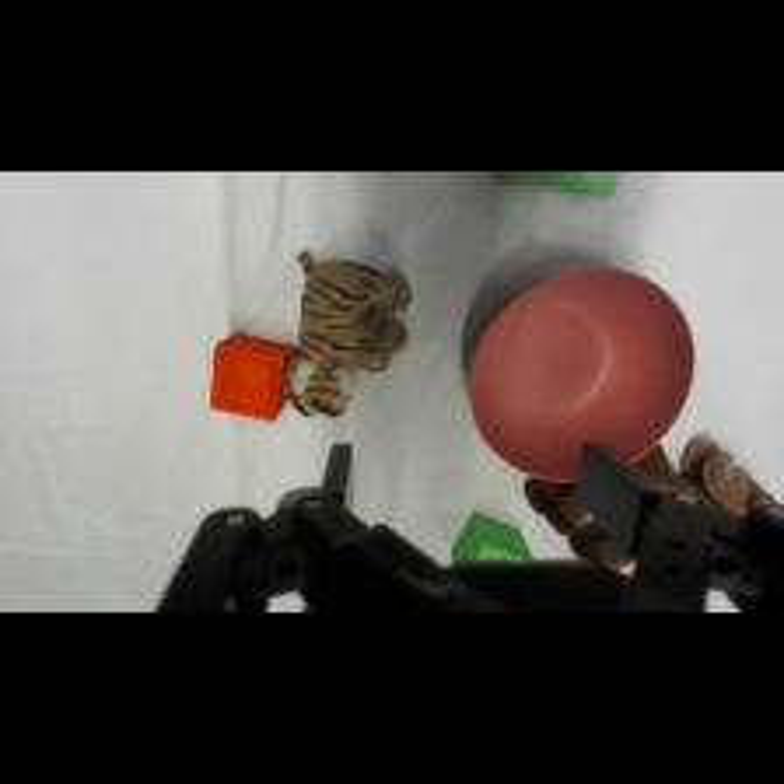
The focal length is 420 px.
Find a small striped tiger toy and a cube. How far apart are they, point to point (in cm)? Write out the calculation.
Small striped tiger toy: pixel (348, 323), depth ~ 32.8 cm
Cube: pixel (250, 376), depth ~ 35.1 cm
Gap in the image plane ~ 9.3 cm
Depth gap = 35.1 - 32.8 = 2.3 cm
Distance = sqrt(gap in the image plane**2 + depth gap**2) = sqrt(9.3**2 + 2.3**2) = 9.6 cm
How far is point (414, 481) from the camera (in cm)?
43.8
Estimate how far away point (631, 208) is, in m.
0.354
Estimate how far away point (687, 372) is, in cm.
33.8
